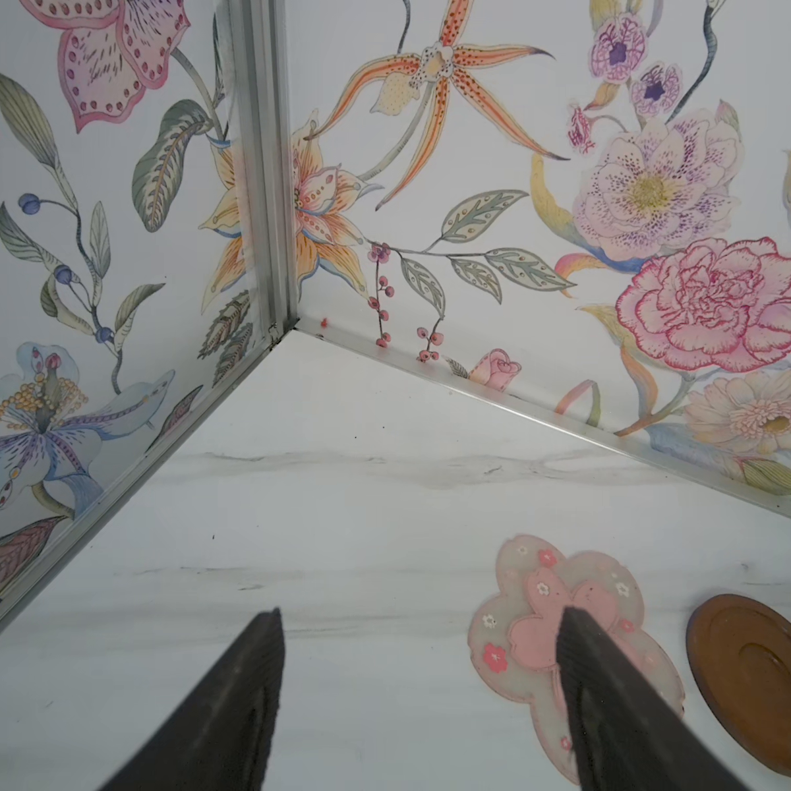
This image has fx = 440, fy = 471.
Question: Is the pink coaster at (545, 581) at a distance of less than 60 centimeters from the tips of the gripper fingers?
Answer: yes

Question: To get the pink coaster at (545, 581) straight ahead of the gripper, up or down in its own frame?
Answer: down

